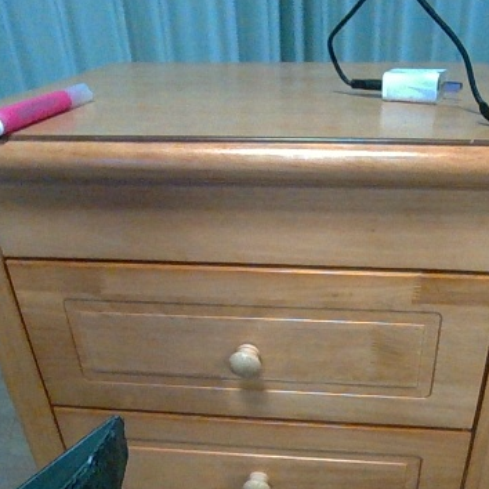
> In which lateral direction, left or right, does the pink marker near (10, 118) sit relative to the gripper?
Left.
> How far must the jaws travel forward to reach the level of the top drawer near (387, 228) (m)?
0.278 metres.
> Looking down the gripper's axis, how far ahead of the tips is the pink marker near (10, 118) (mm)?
308 millimetres.
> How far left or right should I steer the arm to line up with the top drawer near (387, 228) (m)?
Right 0.053 metres.
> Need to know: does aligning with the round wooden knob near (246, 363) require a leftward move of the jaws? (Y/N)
Y.
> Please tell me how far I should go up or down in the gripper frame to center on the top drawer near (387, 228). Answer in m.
Down 0.072 metres.
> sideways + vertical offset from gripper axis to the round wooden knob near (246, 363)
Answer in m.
Left 0.049 metres, down 0.184 metres.
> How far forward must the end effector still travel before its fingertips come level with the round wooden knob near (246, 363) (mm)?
276 millimetres.
